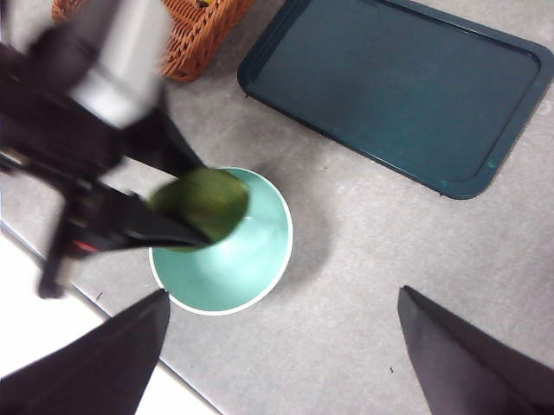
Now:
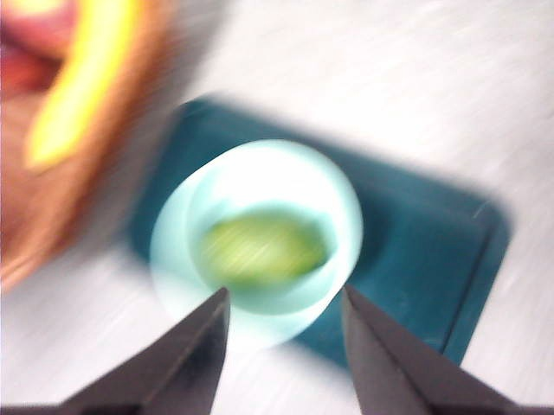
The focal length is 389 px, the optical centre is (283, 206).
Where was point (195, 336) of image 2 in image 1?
on the gripper
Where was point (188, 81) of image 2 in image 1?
out of view
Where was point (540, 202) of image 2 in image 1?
out of view
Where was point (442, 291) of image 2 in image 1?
[491, 116]
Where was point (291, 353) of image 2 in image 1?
[363, 158]
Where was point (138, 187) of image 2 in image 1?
[249, 41]
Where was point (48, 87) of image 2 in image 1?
out of view
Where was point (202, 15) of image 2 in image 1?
out of view
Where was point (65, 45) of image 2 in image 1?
out of view
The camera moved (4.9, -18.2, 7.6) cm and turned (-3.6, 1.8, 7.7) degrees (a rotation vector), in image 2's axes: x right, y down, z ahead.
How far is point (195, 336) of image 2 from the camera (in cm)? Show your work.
Same point in image 1: it moves with the camera, so can't triangulate
Estimated depth ≈ 9.0 cm
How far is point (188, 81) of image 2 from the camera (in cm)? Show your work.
Same point in image 1: out of view, so can't triangulate
Estimated depth ≈ 34.7 cm
